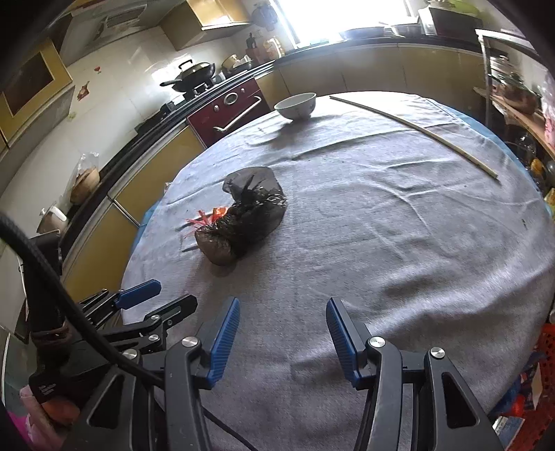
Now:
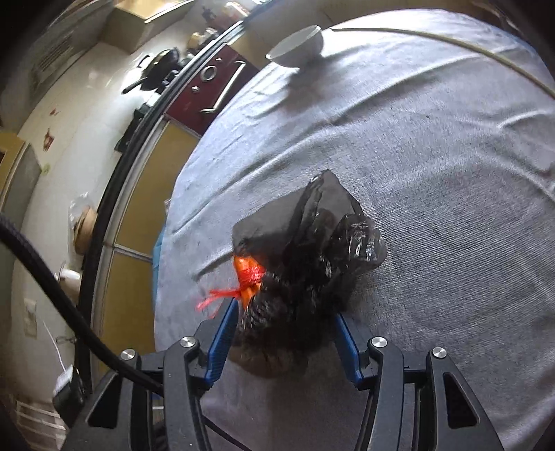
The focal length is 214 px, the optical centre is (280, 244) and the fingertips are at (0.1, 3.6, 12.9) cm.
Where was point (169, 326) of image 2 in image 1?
[143, 263]
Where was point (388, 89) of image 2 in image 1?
[331, 145]
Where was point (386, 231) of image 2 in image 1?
[294, 208]
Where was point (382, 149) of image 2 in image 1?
[309, 174]
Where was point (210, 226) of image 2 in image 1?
[199, 201]
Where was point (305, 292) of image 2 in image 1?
[245, 212]
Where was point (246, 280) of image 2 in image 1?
[216, 217]
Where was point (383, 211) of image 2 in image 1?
[296, 199]
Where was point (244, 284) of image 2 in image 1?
[215, 221]
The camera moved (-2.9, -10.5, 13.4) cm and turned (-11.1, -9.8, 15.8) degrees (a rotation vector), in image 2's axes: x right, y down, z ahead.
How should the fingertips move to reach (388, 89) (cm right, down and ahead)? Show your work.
Match in image 1: (331, 145)
Lens distortion: too large to triangulate
Depth ≈ 16.2 cm
Right of the camera ≈ 11.6 cm
Down from the camera ≈ -16.7 cm
Offset = (right, down, depth) − fingertips = (11.6, -16.7, 16.2) − (0.1, 3.6, 12.9) = (11.5, -20.3, 3.3) cm
Is that point where the fingertips would close? no
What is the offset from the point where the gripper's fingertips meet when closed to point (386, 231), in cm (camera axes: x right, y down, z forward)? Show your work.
Match in image 1: (294, 208)
Lens distortion: small
Without the rotation = (294, 208) rotated by (11.1, 9.8, -15.8) degrees = (316, 154)
Disparity in y = 154 − 231 = -77 px
Pixels from centre = 154 − 244 = -90 px
Depth = (focal length × move down − pixels from centre × move ahead) / disparity = (214 × (-10.5) − (-90) × 13.4) / (-77) = (-2247 − (-1206)) / (-77) = -1041 / (-77) = 13.5 cm
Right of the camera ≈ 7.3 cm
Down from the camera ≈ -0.9 cm
Offset = (right, down, depth) − fingertips = (7.3, -0.9, 13.5) − (0.1, 3.6, 12.9) = (7.2, -4.5, 0.6) cm
Is that point where the fingertips would close? no
